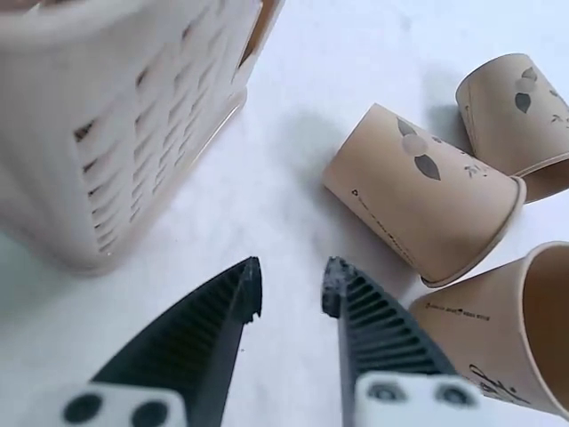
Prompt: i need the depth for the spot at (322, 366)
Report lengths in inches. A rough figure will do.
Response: Approximately 8 inches.

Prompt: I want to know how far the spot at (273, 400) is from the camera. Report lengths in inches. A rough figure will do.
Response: Approximately 8 inches.

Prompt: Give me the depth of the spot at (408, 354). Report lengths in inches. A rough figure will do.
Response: Approximately 4 inches.

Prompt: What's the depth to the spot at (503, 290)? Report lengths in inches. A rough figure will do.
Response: Approximately 6 inches.

